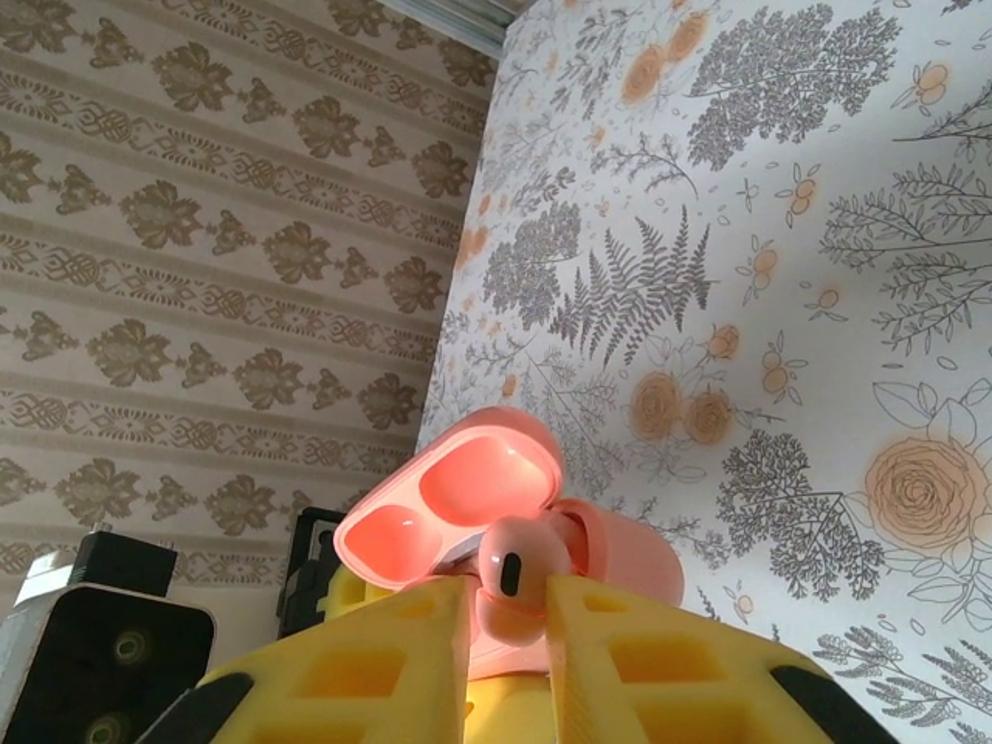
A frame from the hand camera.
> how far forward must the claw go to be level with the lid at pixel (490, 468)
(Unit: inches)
about 0.7 inches
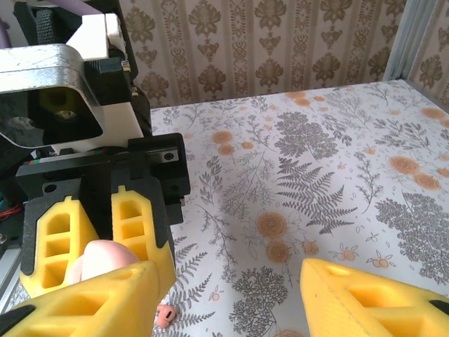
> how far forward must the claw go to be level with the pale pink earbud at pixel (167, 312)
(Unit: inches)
about 4.8 inches
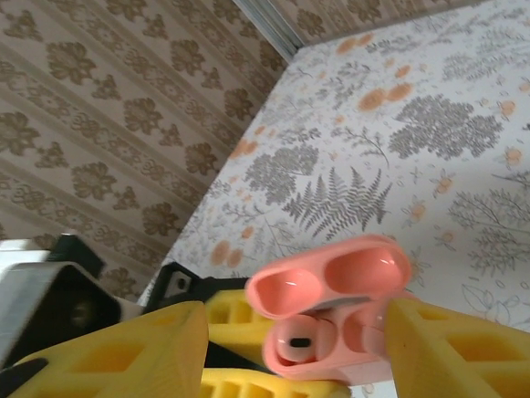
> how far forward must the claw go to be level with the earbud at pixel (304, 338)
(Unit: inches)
about 0.7 inches
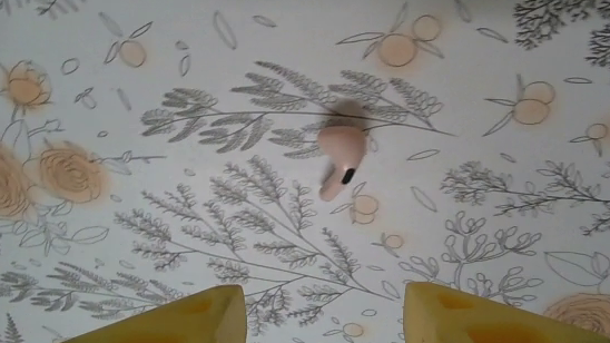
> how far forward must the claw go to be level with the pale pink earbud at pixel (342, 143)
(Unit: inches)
about 2.5 inches
